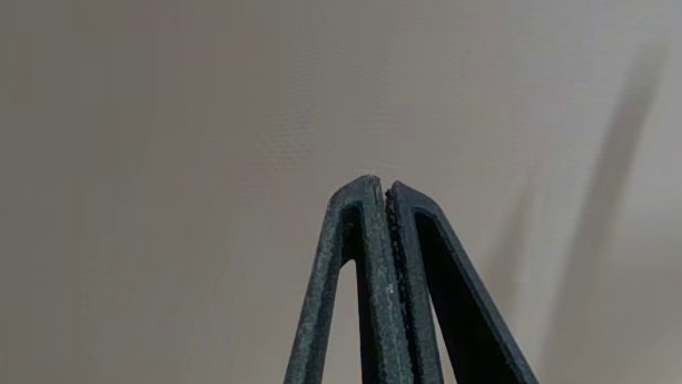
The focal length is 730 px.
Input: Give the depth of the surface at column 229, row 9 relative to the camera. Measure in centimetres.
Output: 47.0 centimetres
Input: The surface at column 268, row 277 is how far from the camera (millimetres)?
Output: 610 millimetres
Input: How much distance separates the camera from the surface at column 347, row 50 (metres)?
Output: 0.498 metres
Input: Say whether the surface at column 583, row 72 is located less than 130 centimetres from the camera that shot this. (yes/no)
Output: yes
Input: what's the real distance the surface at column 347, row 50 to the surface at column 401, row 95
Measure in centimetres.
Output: 5.3 centimetres
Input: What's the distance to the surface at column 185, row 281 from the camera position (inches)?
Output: 23.6 inches
